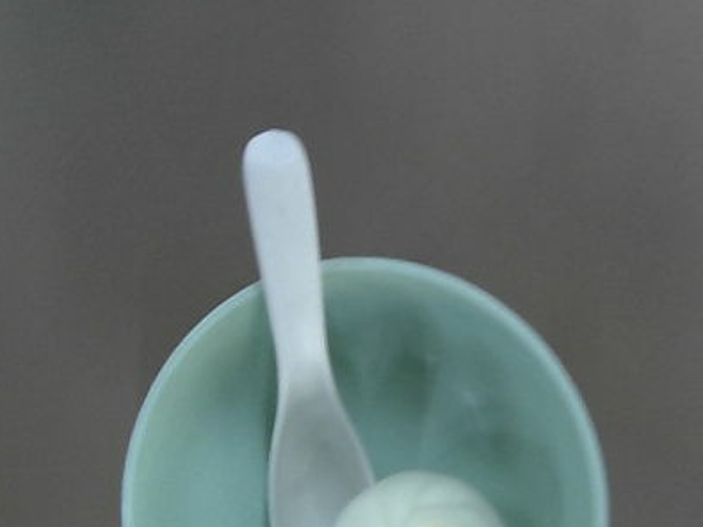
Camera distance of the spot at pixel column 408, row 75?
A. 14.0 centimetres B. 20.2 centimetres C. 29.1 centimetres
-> C. 29.1 centimetres
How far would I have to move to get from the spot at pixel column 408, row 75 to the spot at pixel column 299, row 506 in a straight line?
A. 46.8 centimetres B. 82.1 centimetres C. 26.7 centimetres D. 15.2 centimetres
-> D. 15.2 centimetres
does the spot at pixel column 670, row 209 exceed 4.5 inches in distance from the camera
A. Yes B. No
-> A. Yes
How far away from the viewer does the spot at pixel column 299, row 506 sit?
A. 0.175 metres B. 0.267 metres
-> B. 0.267 metres
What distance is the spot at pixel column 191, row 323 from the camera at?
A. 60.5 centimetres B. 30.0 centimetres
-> B. 30.0 centimetres
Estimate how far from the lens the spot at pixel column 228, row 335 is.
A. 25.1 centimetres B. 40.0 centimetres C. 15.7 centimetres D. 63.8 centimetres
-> A. 25.1 centimetres
